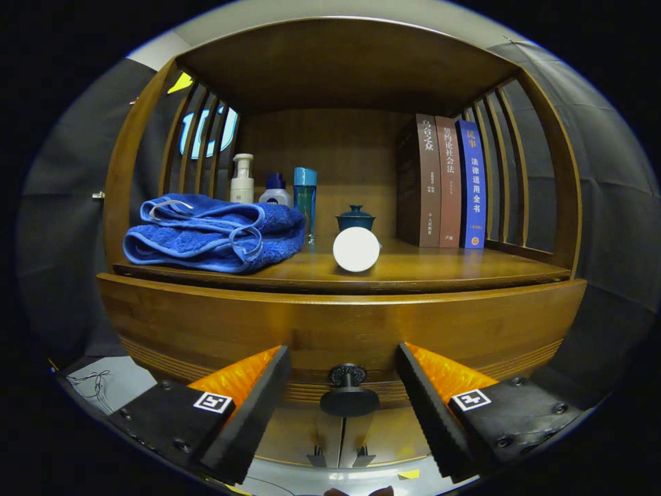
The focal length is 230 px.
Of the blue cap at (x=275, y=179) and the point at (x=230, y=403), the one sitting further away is the blue cap at (x=275, y=179).
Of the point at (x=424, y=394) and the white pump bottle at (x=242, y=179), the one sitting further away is the white pump bottle at (x=242, y=179).
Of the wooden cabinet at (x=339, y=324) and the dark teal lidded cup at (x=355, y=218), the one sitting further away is the dark teal lidded cup.
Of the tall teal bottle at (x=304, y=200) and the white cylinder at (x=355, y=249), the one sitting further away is the tall teal bottle.
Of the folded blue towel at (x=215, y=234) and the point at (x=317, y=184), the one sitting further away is the point at (x=317, y=184).
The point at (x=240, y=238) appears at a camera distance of 0.17m.
